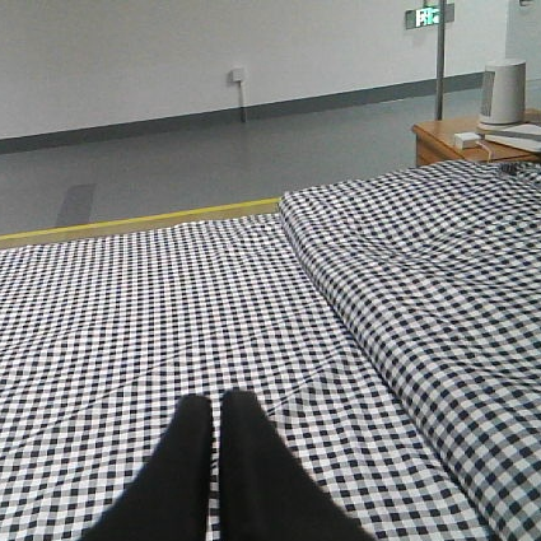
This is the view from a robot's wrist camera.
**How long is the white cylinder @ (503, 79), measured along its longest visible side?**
0.19 metres.

